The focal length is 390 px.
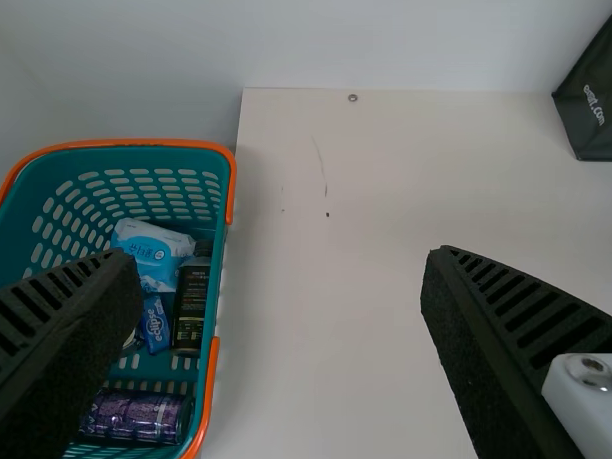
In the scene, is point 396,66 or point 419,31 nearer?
point 419,31

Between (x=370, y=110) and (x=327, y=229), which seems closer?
(x=327, y=229)

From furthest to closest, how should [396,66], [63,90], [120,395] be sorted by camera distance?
[63,90]
[396,66]
[120,395]

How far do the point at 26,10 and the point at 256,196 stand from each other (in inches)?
15.15

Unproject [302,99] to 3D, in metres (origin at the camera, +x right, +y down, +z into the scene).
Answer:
(-0.005, -0.199, 0.594)

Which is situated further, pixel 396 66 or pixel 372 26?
pixel 396 66

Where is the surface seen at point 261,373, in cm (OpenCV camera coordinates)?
(-4.7, 15.3, 41.7)

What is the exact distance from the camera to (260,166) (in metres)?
0.540

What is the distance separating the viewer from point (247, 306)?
451 mm

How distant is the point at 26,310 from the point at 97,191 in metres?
0.541

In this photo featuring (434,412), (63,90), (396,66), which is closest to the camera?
(434,412)

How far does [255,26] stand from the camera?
514mm

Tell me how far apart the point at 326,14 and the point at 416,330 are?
40.8cm

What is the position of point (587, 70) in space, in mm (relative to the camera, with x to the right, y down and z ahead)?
(384, -217, 520)

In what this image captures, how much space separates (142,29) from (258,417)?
50.9cm

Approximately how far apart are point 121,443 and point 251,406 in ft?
0.666

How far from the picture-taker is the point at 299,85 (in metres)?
0.599

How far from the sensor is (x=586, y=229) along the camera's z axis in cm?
48.8

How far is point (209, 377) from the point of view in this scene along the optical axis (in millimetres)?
355

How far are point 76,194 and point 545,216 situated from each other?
2.075ft

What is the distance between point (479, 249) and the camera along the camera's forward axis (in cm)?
47.9

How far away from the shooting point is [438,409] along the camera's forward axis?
1.310ft

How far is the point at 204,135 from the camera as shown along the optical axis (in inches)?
27.64
